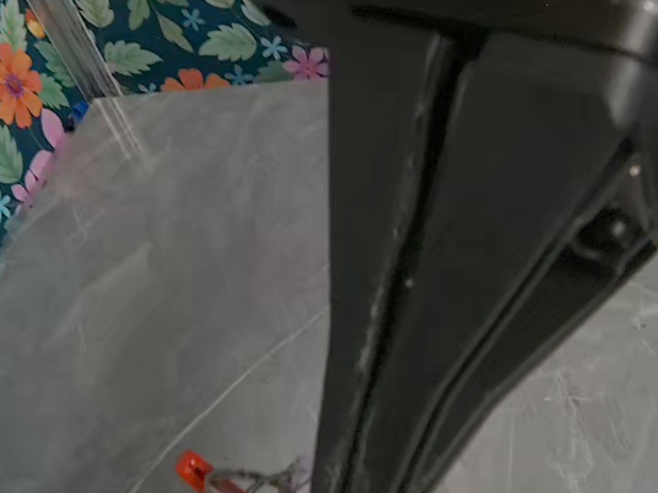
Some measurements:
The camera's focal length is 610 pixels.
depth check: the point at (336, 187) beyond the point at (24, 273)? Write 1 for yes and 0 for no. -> 0
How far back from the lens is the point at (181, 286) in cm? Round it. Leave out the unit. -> 56
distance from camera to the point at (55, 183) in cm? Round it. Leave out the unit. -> 70
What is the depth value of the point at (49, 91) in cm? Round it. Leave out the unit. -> 76
